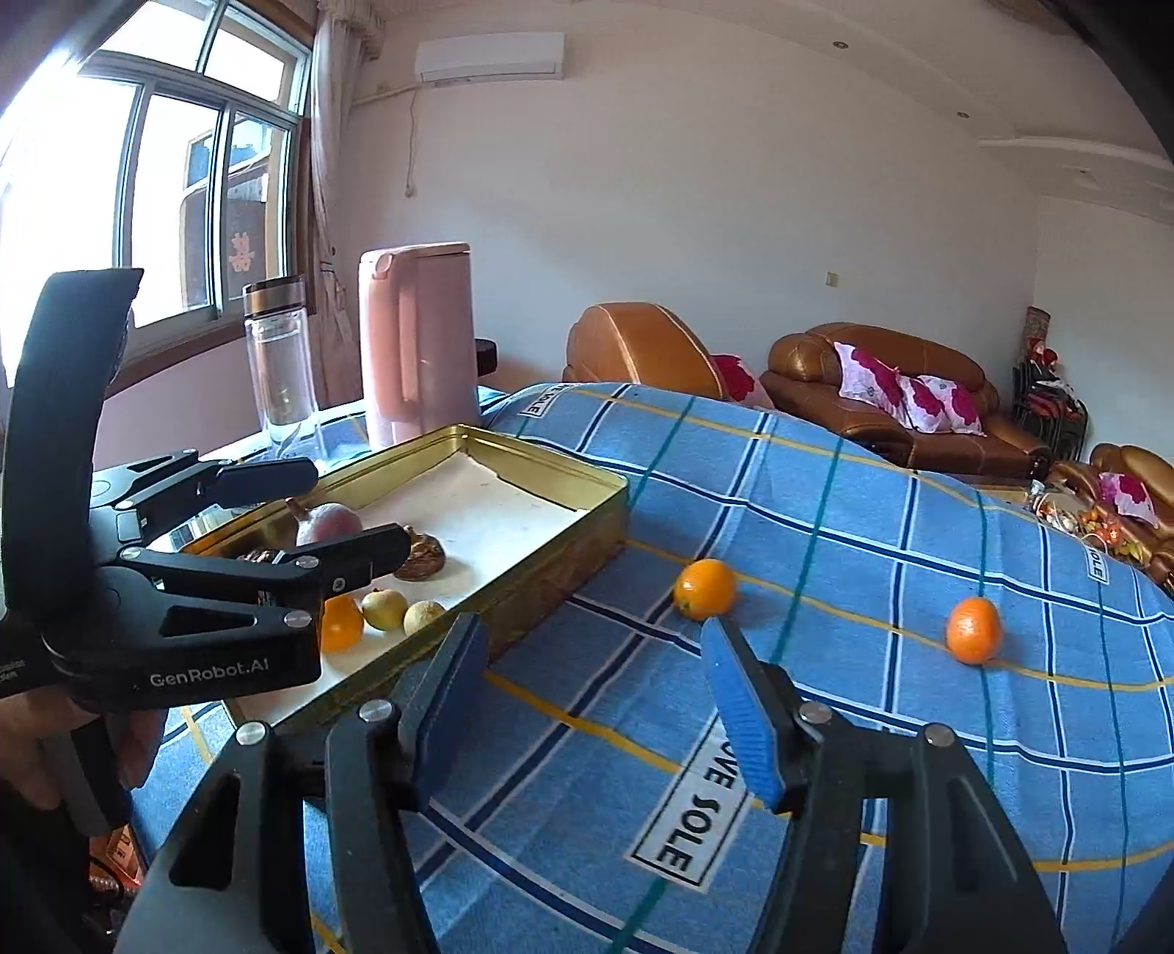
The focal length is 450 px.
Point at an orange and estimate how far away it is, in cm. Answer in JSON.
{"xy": [706, 584], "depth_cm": 25.7}
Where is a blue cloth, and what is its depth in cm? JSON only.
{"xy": [588, 717], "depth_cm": 20.2}
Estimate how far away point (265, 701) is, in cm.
17.7
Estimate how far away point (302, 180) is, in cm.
140.8
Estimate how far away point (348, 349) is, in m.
2.01
